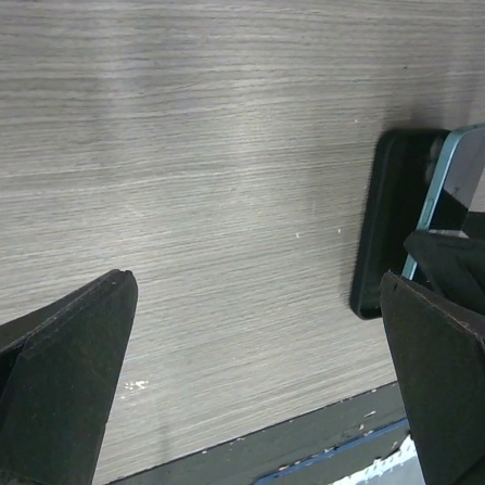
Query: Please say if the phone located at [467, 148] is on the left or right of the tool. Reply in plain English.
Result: To bring the tool in line with the phone located at [467, 148], nudge it right.
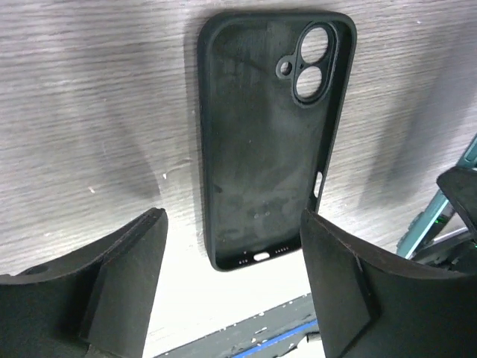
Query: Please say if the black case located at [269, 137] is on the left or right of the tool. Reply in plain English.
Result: To bring the tool in line with the black case located at [269, 137], nudge it right.
